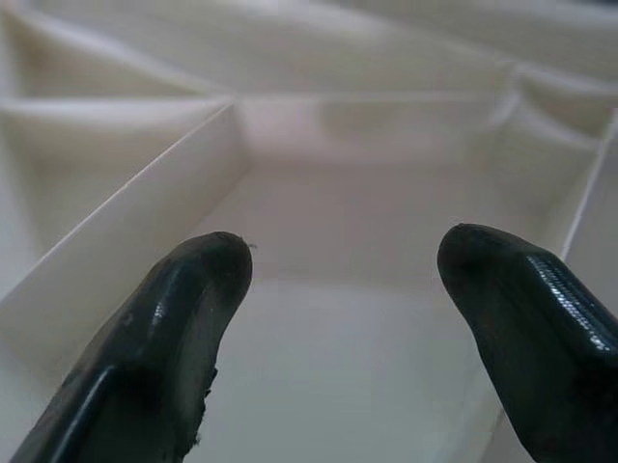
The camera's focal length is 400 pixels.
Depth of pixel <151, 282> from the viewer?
6.9 cm
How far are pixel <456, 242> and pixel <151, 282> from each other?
6.8 cm
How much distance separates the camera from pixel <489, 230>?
8.9 cm
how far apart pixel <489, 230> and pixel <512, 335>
2.7 cm
